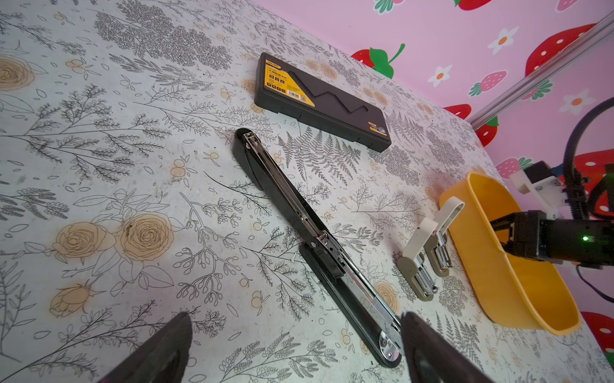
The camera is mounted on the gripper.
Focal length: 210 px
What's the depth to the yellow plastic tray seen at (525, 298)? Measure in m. 0.286 meters
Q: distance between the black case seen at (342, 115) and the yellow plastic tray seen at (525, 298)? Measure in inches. 13.8 inches
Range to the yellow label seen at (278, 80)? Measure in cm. 31.3 centimeters
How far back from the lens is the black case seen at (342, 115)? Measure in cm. 35.4 centimeters
